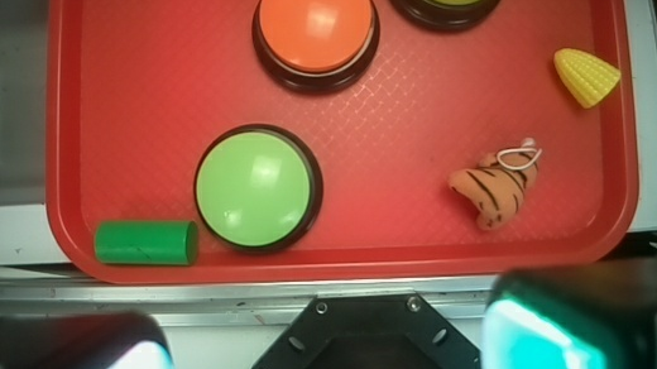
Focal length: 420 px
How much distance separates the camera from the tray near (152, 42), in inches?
11.5
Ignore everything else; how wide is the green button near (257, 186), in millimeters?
70
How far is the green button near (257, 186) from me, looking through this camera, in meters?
0.254
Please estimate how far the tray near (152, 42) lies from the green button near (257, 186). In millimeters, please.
138
